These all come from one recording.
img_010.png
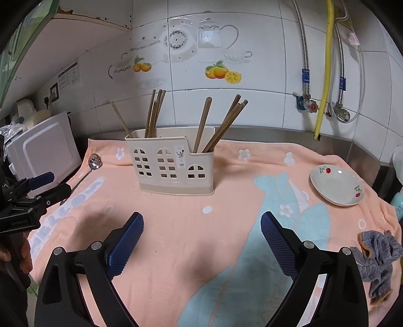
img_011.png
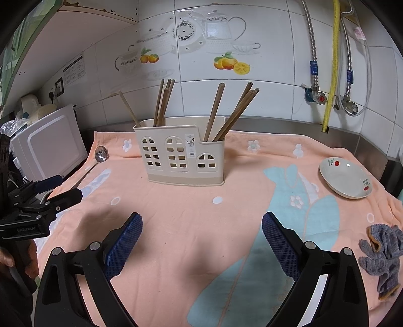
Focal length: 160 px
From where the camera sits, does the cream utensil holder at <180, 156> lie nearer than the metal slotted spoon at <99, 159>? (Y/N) Y
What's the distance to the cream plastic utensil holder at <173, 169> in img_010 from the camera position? approx. 32.6 cm
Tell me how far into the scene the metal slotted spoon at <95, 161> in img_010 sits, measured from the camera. approx. 48.8 cm
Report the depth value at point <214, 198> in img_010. approx. 34.7 cm
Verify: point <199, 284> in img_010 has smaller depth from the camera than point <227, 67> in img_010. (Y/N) Y
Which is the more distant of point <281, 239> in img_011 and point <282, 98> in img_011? point <282, 98> in img_011
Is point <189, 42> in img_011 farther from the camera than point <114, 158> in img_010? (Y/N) N
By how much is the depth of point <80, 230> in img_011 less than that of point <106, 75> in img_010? 14.7 cm
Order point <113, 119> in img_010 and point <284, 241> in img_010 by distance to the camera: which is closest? point <284, 241> in img_010
